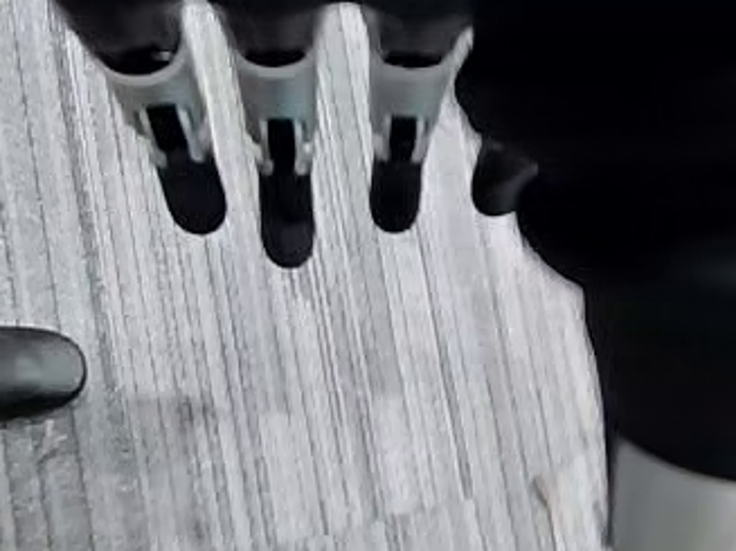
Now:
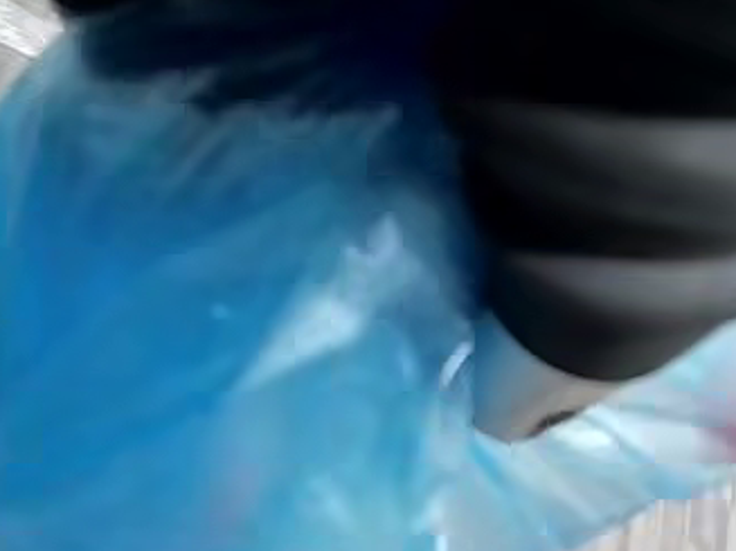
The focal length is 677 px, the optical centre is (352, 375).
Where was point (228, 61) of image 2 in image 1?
moved
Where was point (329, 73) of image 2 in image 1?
moved
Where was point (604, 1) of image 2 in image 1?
on the gripper
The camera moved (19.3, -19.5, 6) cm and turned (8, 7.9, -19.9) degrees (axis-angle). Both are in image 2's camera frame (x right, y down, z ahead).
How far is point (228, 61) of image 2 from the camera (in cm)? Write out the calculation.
Match in image 1: it moved, so can't triangulate
Depth ≈ 7.0 cm
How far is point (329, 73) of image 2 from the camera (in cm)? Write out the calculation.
Match in image 1: it moved, so can't triangulate
Depth ≈ 6.8 cm
